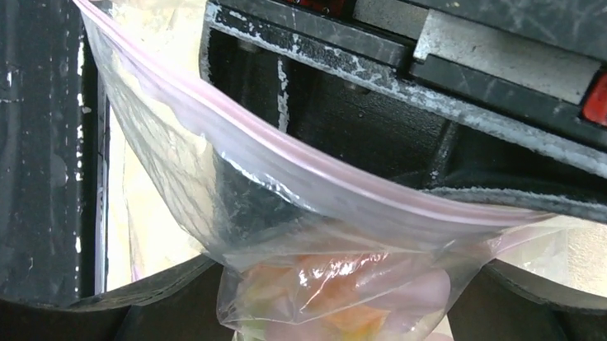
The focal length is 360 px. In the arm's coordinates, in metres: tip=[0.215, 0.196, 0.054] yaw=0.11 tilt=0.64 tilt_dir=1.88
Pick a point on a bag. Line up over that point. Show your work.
Bag: at (353, 254)
Spot straight below the gripper: (340, 236)
Offset right in the image ≈ 0.012 m
Offset up in the image ≈ 0.017 m, ignoring height (the point only appears below the landing spot because of the viewpoint)
Image right, in the arm's axes = (cos(yaw), sin(yaw)) = (cos(0.11), sin(0.11)) = (0.994, 0.110)
Image up, in the arm's axes = (-sin(yaw), cos(yaw)) = (-0.110, 0.994)
Move = offset right × image right + offset up × image up = 0.012 × (0.994, 0.110) + 0.017 × (-0.110, 0.994) = (0.010, 0.018) m
New position = tip + move = (0.215, 0.196) + (0.010, 0.018) = (0.225, 0.214) m
Distance to move = √(0.010² + 0.018²) = 0.021 m
Already lined up (within 0.02 m)? 0.021 ≥ 0.02, so no
